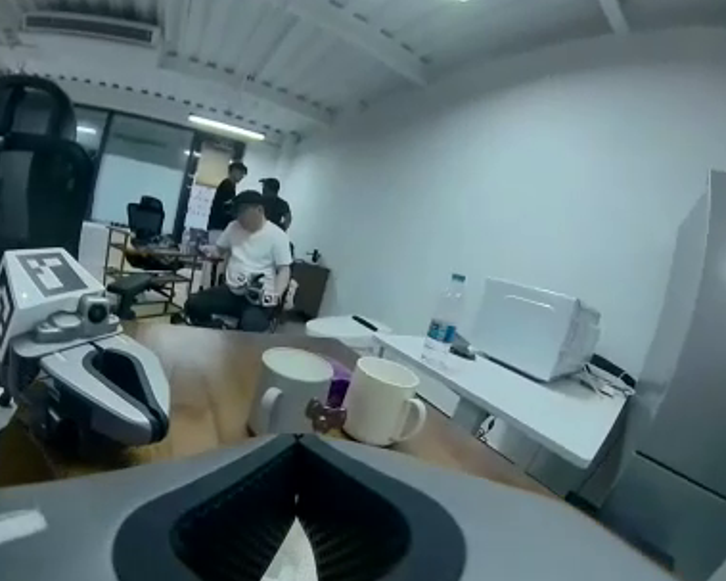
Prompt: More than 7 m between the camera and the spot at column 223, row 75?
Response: nope

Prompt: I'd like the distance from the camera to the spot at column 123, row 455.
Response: 0.18 m

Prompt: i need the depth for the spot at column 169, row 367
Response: 0.36 m

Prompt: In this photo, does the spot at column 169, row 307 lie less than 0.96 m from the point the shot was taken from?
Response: nope

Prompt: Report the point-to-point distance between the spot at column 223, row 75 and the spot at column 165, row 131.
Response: 1.49 m

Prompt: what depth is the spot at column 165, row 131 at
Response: 3.53 m

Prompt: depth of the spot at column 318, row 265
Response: 3.30 m

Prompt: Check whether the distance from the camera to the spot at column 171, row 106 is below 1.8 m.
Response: nope

